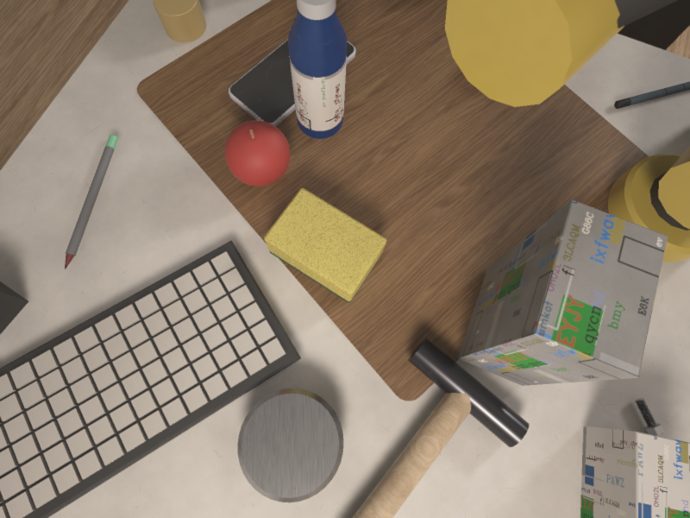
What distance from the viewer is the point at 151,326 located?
0.395m

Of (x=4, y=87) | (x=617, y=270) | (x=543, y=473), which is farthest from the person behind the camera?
(x=4, y=87)

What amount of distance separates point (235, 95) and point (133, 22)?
16.4 cm

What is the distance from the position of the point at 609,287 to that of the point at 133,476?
390 millimetres

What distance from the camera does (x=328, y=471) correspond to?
348mm

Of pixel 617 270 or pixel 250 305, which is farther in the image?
pixel 250 305

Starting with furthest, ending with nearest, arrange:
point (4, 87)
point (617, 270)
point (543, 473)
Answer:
point (4, 87)
point (543, 473)
point (617, 270)

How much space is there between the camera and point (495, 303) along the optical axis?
0.361 metres

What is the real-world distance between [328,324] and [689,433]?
1.114 feet

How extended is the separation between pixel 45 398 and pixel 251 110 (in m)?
0.330

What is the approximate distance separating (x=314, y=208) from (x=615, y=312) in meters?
0.250

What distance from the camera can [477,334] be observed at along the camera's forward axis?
37.7cm

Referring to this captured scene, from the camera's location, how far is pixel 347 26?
52.3 cm

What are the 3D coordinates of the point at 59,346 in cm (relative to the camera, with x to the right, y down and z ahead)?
(-24.8, 7.6, 38.7)

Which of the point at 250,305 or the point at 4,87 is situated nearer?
the point at 250,305

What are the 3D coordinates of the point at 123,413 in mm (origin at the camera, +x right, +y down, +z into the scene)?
(-185, 129, 373)

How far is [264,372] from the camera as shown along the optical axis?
1.278 ft

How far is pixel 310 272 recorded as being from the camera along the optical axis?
40.3 centimetres

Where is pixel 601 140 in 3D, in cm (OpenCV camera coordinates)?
(28.1, -13.0, 48.8)

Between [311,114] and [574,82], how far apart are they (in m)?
0.312

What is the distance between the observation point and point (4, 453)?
14.20 inches

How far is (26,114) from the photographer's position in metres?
1.485
